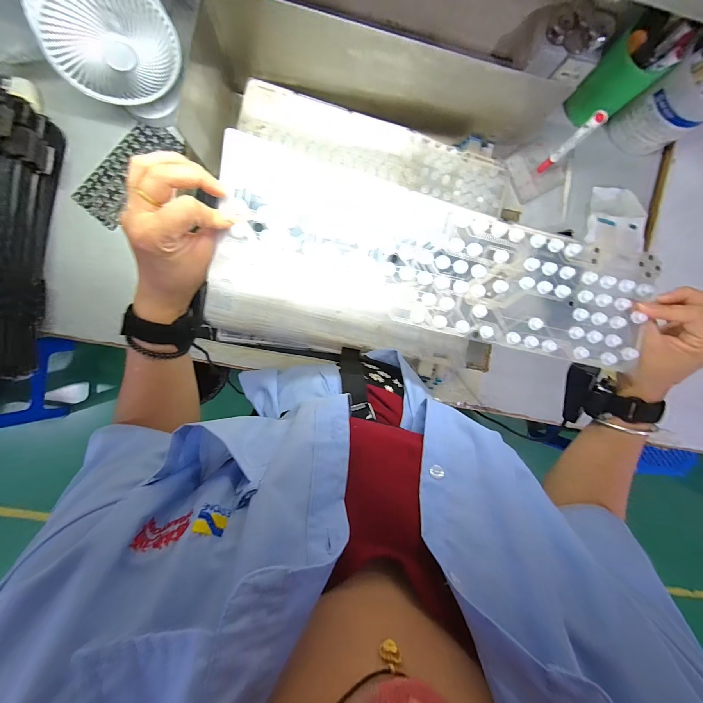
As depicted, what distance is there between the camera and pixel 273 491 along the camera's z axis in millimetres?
195

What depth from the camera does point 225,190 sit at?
10.02 inches

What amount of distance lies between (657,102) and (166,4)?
758 millimetres

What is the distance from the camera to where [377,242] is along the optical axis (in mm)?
292

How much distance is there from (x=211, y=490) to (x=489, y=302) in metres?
0.293

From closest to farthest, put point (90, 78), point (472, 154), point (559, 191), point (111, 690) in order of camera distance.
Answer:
1. point (111, 690)
2. point (90, 78)
3. point (472, 154)
4. point (559, 191)

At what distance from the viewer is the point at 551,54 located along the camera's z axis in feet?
1.557

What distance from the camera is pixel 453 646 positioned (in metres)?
0.171

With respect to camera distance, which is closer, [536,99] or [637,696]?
[637,696]

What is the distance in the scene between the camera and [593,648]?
0.553 feet

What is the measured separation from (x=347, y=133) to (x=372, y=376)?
38.6 centimetres

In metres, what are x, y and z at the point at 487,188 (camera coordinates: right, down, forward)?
(0.225, -0.269, 0.503)

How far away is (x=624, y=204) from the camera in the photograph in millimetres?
562

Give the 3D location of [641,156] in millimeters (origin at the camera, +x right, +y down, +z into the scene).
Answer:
(546, -366, 576)

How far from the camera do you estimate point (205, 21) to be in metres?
0.375

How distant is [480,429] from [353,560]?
0.149m

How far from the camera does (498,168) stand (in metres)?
0.500

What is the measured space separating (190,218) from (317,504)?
0.738 ft

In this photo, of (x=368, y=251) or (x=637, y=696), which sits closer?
(x=637, y=696)

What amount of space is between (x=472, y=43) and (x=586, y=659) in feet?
2.616

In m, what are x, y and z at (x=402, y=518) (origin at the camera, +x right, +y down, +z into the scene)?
(0.036, 0.118, 0.217)

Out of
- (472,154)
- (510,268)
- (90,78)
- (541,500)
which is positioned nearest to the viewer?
(541,500)

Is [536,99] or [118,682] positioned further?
[536,99]
